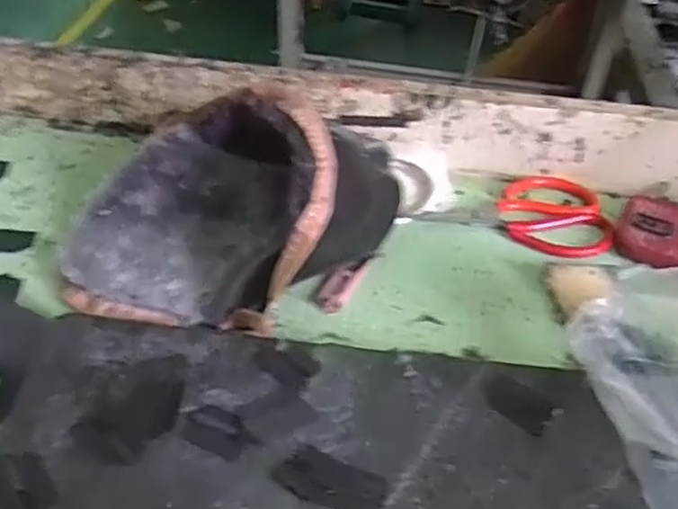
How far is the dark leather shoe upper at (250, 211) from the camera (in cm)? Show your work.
Edge pixels: (80, 215), (397, 215)
True size ≈ 22.6 cm
Size in pixels = 397 − 80 = 317 px
Focal length ≈ 720 px
Distance from the camera = focal length × true size / size in pixels = 720 × 22.6 / 317 = 51.3 cm
